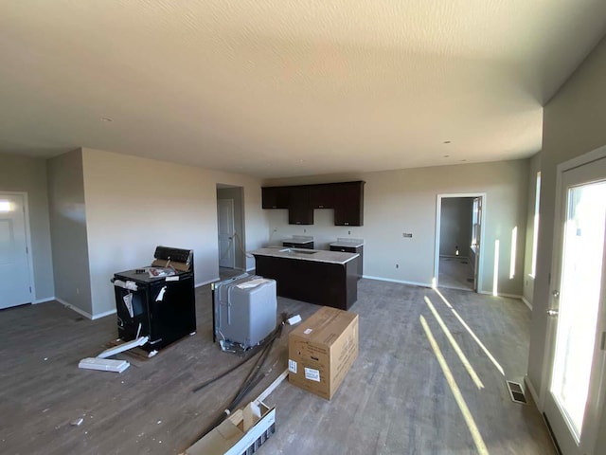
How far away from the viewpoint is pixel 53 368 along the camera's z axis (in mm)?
2627

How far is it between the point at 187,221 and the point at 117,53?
398 cm

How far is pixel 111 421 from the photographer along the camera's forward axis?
1978 mm

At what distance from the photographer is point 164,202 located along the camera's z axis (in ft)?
15.5

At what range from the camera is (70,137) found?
3.17 metres

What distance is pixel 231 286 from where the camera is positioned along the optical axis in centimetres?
298

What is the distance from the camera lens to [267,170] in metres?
5.71

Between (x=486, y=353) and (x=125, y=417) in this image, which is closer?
(x=125, y=417)

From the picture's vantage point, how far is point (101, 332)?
11.2 feet

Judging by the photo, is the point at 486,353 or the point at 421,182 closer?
the point at 486,353

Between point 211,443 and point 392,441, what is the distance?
1.27 m

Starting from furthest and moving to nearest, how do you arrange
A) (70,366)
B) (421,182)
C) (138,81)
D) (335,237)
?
(335,237) > (421,182) > (70,366) > (138,81)

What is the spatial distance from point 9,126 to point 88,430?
3.22 m

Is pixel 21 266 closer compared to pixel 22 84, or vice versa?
pixel 22 84

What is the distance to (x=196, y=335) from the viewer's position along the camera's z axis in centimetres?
332

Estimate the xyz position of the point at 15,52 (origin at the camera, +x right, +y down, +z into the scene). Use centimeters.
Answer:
(-170, -103, 147)

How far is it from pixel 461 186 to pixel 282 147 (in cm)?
380

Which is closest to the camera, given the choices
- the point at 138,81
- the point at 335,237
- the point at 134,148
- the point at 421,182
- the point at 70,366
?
the point at 138,81

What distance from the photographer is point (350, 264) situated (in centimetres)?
429

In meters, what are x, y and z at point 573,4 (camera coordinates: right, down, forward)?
(1.22, -1.01, 1.12)

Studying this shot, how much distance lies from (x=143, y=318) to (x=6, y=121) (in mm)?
2503

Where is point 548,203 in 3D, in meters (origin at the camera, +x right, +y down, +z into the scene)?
(2.05, -0.20, 2.07)

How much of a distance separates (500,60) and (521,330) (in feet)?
11.8
